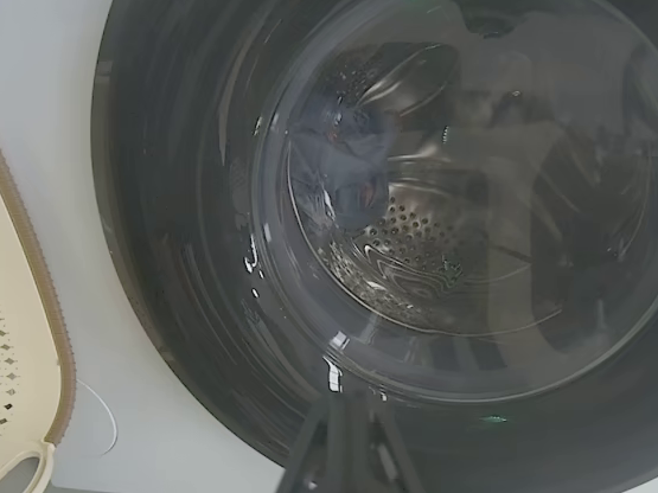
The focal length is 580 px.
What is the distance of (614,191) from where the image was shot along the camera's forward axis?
0.36 m

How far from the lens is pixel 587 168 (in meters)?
0.37

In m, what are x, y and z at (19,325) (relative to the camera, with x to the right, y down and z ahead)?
(-0.241, 0.062, 0.458)

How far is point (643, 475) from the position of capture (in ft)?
1.20

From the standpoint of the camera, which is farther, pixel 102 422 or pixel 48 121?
pixel 102 422

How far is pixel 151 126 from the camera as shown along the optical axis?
0.36 meters

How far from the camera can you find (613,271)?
0.38 metres

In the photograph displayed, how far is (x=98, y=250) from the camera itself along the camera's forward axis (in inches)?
17.77

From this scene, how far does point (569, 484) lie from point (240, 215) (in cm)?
29.4

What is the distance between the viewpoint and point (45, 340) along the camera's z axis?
461mm

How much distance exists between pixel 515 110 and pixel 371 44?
9.9cm

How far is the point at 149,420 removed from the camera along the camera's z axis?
1.682 feet

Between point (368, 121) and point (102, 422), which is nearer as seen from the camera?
point (368, 121)

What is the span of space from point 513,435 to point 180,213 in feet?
0.90

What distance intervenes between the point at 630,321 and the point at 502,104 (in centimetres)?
16.6

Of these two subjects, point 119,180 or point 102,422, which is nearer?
point 119,180

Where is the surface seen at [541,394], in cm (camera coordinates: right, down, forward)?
(15.2, 10.5, 39.5)

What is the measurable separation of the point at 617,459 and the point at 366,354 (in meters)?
0.19

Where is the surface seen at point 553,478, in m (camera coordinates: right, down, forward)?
(0.157, 0.162, 0.382)

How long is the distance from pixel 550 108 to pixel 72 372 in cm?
40.4

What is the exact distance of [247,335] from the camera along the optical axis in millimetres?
400
